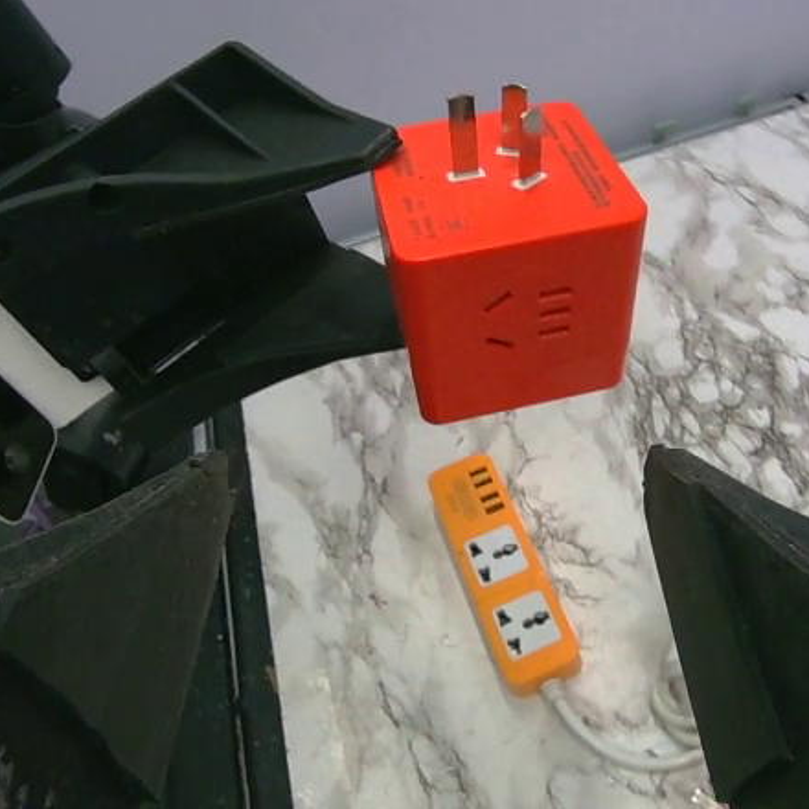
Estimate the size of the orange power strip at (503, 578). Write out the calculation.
Physical size ≈ 15.7 cm
Edge pixels: (454, 463), (547, 679)
Size in the image = √((547 − 454)² + (679 − 463)²) = 235 px
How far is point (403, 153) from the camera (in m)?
0.185
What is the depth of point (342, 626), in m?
0.489
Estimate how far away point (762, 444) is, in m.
0.526
